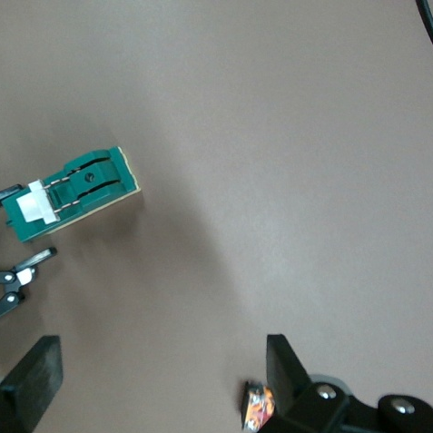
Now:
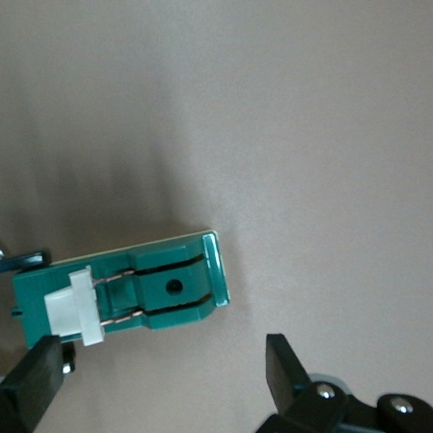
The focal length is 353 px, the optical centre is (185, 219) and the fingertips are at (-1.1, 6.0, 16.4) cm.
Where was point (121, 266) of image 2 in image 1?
[61, 177]
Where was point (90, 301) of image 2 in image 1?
[43, 197]
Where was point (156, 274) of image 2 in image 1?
[78, 172]
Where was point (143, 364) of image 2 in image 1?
[99, 247]
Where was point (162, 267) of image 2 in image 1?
[80, 167]
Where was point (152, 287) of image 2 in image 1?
[77, 181]
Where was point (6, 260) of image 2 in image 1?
out of view
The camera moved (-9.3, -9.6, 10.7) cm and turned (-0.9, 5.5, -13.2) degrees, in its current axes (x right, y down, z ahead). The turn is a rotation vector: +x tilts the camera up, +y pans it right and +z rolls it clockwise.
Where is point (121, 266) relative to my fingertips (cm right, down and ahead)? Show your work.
Match in image 1: (61, 177)
Lens distortion: small
Corrected for the turn = (61, 177) rotated by (0.9, -5.5, 13.2) degrees = (36, 137)
Parallax in y = 137 - 266 = -129 px
Pixels from centre = 137 - 219 = -82 px
Depth = (focal length · move down - pixels from centre · move ahead) / parallax = (353 · (-9.6) - (-82) · 10.7) / (-129) = (-3388.8 - (-877.4)) / (-129) = -2511.4 / (-129) = 19.5 cm
Right of the camera = (x - centre x) · depth / focal length = (121 - 185) · 19.5 / 353 = -3.5 cm
Down from the camera = (y - centre y) · depth / focal length = (266 - 219) · 19.5 / 353 = 2.6 cm
From the fingertips = (right, down, depth) - fingertips = (-3.5, 2.6, 19.5) - (-1.1, 6.0, 16.4) = (-2.4, -3.4, 3.1) cm
Between the fingers? no
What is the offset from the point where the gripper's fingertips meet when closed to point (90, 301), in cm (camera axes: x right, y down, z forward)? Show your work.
Match in image 1: (43, 197)
Lens distortion: small
Corrected for the turn = (43, 197) rotated by (0.9, -5.5, 13.2) degrees = (12, 153)
Parallax in y = 153 - 301 = -148 px
Pixels from centre = 153 - 219 = -66 px
Depth = (focal length · move down - pixels from centre · move ahead) / parallax = (353 · (-9.6) - (-66) · 10.7) / (-148) = (-3388.8 - (-706.2)) / (-148) = -2682.6 / (-148) = 18.1 cm
Right of the camera = (x - centre x) · depth / focal length = (90 - 185) · 18.1 / 353 = -4.9 cm
Down from the camera = (y - centre y) · depth / focal length = (301 - 219) · 18.1 / 353 = 4.2 cm
From the fingertips = (right, down, depth) - fingertips = (-4.9, 4.2, 18.1) - (-1.1, 6.0, 16.4) = (-3.8, -1.8, 1.7) cm
Between the fingers? no
